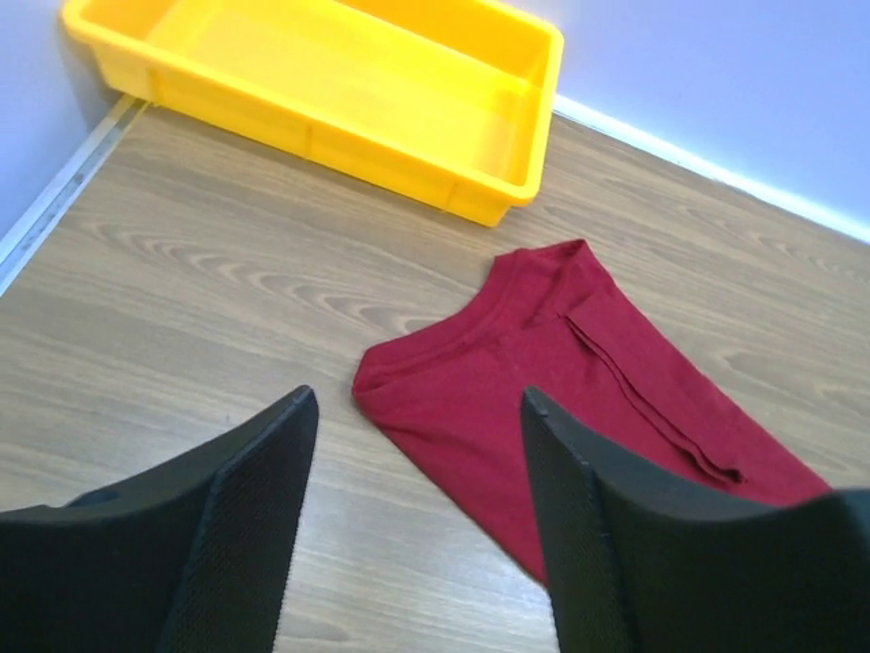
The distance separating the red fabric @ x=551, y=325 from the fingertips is 30.3 centimeters.
